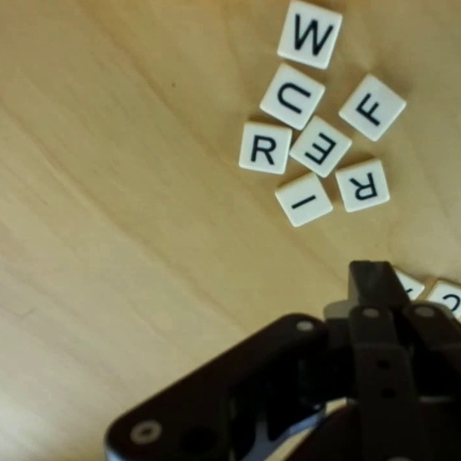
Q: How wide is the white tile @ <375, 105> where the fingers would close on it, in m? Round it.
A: That'd be about 0.02 meters.
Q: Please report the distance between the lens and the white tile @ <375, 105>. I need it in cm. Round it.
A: Depth: 18 centimeters.
